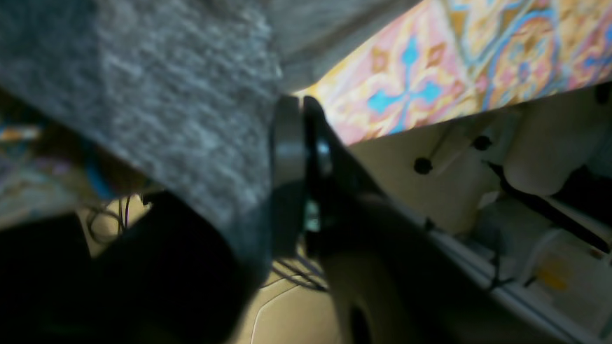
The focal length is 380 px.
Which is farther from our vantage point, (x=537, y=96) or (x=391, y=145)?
(x=391, y=145)

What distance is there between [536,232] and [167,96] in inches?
91.19

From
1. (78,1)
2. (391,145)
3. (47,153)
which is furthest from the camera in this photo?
(391,145)

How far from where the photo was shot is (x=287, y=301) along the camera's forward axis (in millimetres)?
1576

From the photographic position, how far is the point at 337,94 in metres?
0.194

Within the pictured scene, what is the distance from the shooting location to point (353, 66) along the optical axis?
0.634 feet

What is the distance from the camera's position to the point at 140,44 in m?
0.099

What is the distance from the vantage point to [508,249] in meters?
2.162

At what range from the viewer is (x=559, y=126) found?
44.62 inches

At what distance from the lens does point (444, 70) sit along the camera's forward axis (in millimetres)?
236

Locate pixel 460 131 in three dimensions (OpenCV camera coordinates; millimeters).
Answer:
(674, -182, 1706)

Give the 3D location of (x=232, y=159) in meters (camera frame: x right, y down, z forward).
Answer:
(-0.018, -0.003, 0.092)

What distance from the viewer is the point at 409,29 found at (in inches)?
8.07

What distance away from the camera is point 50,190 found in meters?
0.134

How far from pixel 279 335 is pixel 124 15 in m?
1.707

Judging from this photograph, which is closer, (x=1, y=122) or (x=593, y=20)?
(x=1, y=122)

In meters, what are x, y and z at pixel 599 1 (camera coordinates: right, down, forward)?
(0.235, -0.137, 0.308)

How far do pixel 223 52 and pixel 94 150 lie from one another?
7.0 cm

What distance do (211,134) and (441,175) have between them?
5.989ft

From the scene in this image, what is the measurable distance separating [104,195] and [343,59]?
0.407ft

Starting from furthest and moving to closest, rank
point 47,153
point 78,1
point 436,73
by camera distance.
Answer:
1. point 436,73
2. point 47,153
3. point 78,1

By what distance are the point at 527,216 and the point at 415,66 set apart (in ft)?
7.184
